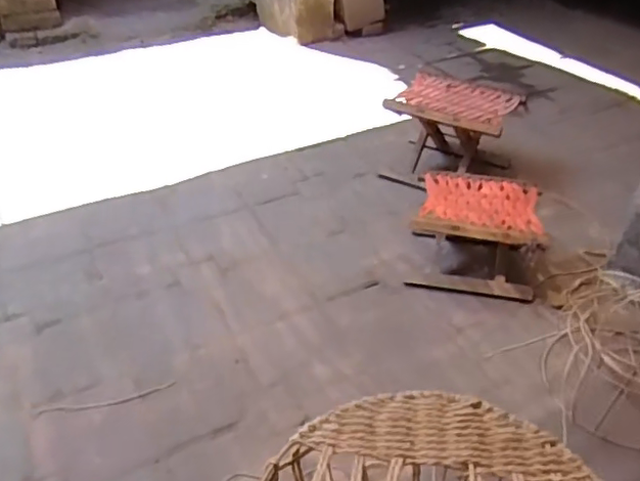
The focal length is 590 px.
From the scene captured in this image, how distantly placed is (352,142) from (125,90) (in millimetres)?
955

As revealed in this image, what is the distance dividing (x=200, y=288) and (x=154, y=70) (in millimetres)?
1383

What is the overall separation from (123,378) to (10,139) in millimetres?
1155

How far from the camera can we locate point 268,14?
272.5cm

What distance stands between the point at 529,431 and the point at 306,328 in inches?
30.98

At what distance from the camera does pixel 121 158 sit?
1.898m

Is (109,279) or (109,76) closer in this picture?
(109,279)

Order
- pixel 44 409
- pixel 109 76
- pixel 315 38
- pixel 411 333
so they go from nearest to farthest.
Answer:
pixel 44 409, pixel 411 333, pixel 109 76, pixel 315 38

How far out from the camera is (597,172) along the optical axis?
73.93 inches

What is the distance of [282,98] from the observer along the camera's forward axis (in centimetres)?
223.3

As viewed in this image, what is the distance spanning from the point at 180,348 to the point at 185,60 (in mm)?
1590

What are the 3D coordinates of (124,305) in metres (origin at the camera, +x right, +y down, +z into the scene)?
(-0.428, 0.142, 1.299)

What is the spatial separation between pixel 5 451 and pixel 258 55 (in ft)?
6.281

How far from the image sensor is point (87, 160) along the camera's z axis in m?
1.878

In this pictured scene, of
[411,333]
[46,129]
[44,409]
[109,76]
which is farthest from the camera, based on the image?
[109,76]

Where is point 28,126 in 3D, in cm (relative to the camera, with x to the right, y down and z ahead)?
(-99.3, -38.8, 202.1)

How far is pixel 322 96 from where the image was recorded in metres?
2.226

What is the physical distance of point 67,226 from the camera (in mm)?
1549

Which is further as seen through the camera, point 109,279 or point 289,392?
point 109,279

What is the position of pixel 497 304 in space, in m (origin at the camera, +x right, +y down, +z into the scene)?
(0.403, 0.145, 1.348)

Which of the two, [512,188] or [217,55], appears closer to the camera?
[512,188]

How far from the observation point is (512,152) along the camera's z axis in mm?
1896

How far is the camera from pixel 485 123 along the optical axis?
5.028 feet
